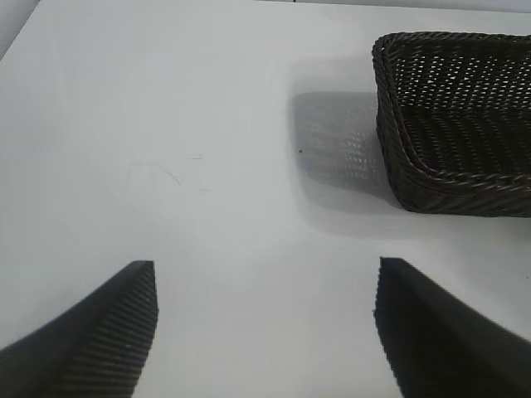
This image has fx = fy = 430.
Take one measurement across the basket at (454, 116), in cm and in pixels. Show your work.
True size: about 18.6 cm
Opposite edges: (451, 33), (451, 213)
Size in pixels = 213 - 33 = 180 px
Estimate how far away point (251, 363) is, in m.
0.332
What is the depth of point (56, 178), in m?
0.429
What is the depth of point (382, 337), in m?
0.120
